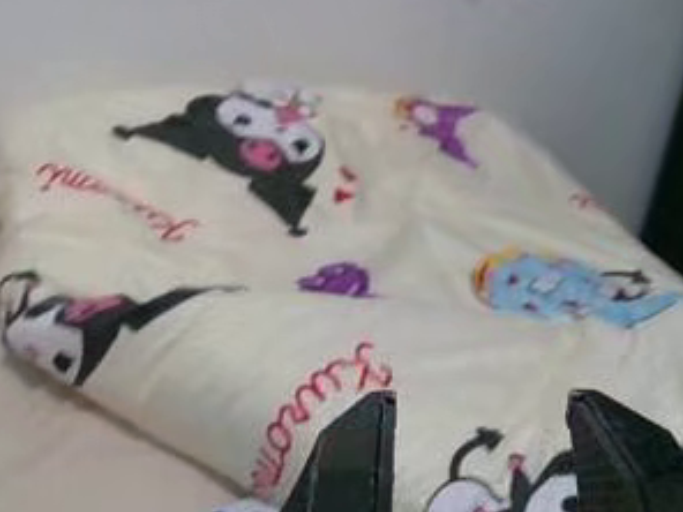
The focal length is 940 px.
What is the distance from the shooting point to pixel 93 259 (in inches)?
31.24

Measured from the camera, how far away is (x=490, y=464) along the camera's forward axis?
1.853 feet

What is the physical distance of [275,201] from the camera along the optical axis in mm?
940

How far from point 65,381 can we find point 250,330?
0.158m

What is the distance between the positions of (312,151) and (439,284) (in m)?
0.237

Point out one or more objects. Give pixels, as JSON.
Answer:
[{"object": "cartoon-print blanket", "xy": [416, 296]}]

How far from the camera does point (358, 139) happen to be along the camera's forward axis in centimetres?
104.1

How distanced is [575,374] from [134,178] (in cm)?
46.8

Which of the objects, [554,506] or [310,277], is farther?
[310,277]

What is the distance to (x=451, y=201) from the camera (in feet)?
3.245

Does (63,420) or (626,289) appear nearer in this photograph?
(63,420)

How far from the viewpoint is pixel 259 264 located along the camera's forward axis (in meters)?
0.846

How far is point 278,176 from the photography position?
38.00 inches

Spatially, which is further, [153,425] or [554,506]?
[153,425]

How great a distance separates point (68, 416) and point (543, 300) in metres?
0.417

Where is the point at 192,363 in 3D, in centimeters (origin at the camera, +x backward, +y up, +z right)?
(-65.0, -7.4, -10.1)

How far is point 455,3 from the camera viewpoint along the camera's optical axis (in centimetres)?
115.3

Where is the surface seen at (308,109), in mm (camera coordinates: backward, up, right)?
(-1057, 161, -35)
